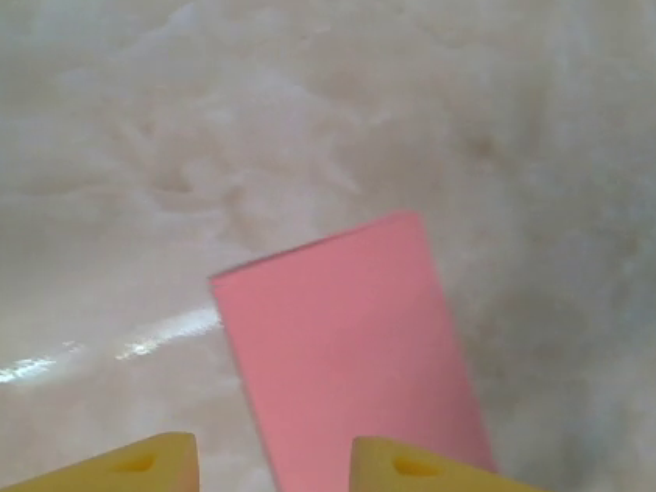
Operator: Which is at less depth: point x=139, y=150 or point x=342, y=70? Answer in a sentence.
Robot: It's point x=139, y=150.
Operator: Can you tell if point x=462, y=137 is more than 0.57 m away from the camera? True or false?
Robot: false
Operator: What's the distance from my viewpoint to the paper at pixel x=351, y=361? Answer in a sentence.
Robot: The camera is 0.218 m from the paper at pixel x=351, y=361.
